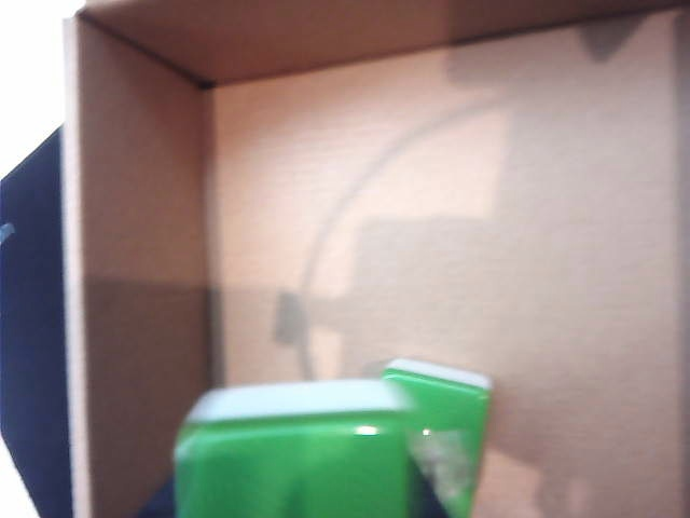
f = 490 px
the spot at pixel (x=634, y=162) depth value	14.8 cm
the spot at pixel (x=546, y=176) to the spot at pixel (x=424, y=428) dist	8.6 cm
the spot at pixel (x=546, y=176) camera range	15.5 cm
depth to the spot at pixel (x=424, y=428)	14.4 cm
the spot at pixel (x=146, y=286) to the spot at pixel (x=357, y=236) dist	7.3 cm
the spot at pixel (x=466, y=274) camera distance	16.2 cm
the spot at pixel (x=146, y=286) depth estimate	16.3 cm
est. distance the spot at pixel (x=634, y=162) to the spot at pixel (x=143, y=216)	15.4 cm
